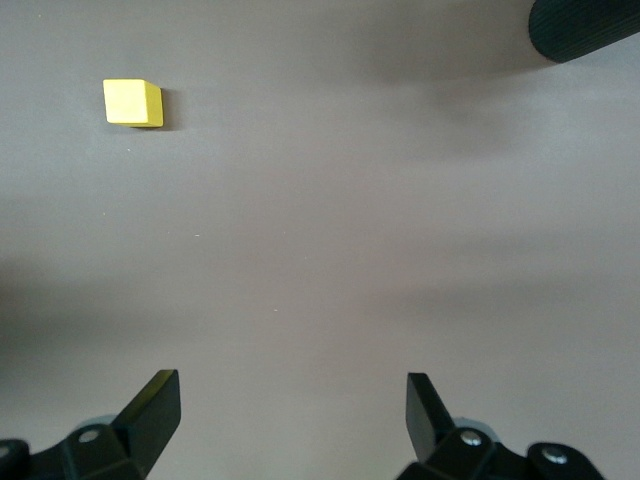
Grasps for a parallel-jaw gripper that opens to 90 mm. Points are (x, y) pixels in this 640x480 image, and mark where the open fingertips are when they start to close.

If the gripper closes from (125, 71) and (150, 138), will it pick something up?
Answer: Yes

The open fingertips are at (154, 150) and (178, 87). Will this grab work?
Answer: No

